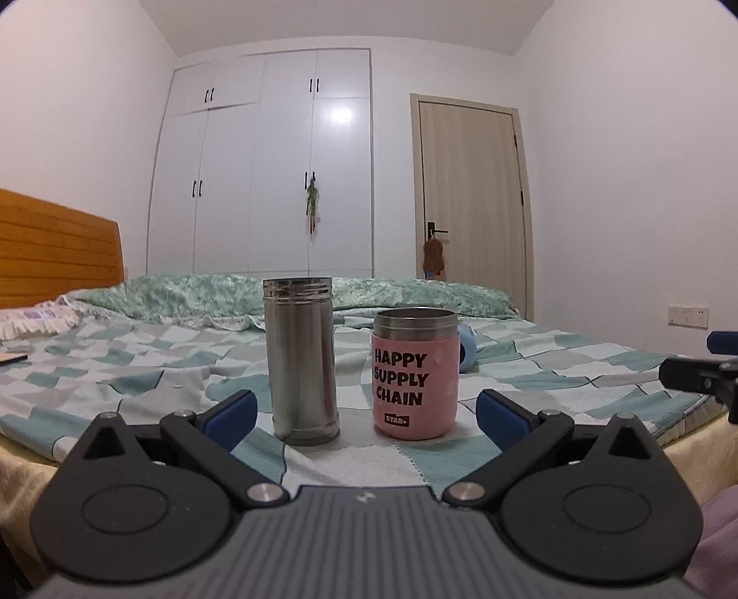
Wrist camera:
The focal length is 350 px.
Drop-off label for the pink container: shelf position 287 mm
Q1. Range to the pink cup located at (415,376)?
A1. 0.28m

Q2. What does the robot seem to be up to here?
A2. Reaching for containers on a bed

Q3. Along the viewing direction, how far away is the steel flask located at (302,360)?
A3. 0.28m

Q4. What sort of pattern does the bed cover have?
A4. Patchwork-like green, grey and white blocks

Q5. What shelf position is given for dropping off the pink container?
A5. The shelf position given is 287 mm.

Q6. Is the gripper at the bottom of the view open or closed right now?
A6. Open

